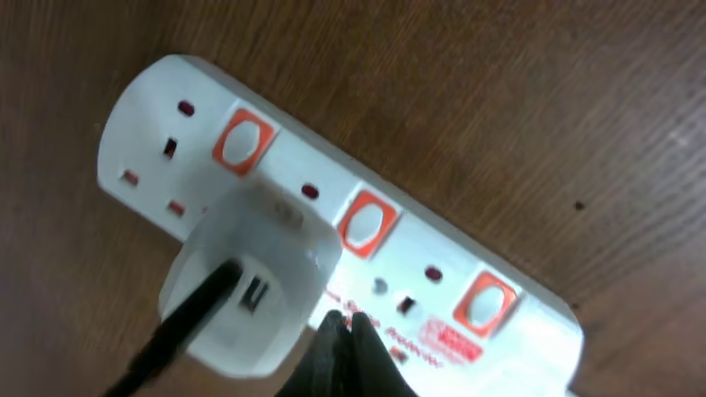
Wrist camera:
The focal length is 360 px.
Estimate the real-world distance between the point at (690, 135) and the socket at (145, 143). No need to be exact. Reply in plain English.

Around 0.21 meters.

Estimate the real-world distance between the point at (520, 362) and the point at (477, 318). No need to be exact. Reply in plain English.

Around 0.03 meters.

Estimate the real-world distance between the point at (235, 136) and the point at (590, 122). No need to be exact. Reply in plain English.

Around 0.13 meters.

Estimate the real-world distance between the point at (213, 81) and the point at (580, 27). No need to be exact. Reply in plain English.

Around 0.14 meters.

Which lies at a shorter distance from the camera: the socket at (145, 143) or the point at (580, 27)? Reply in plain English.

That's the point at (580, 27).

